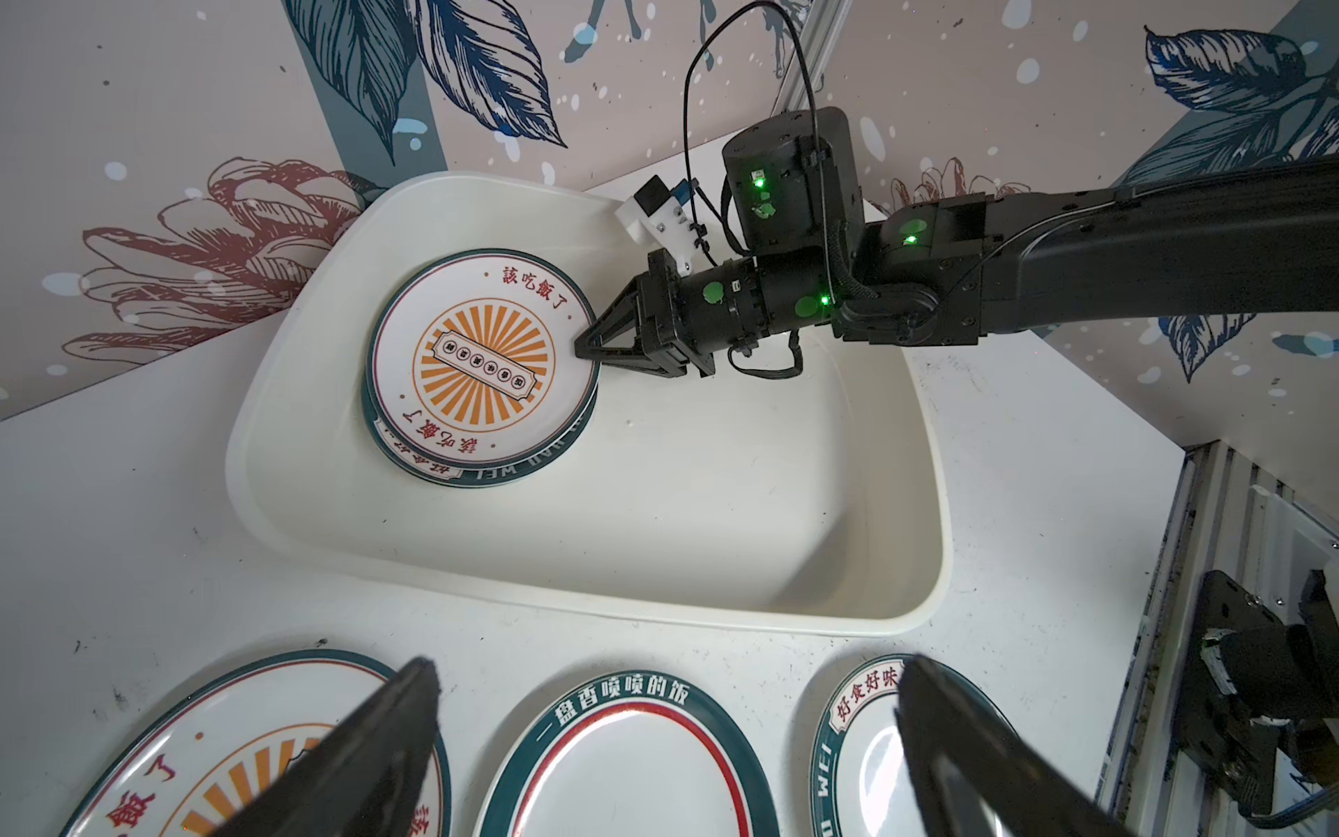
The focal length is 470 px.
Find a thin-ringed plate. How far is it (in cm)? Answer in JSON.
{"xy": [634, 759], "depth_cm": 29.8}
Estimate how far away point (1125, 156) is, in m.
0.53
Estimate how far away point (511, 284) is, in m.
0.43
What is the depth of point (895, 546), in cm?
36.8
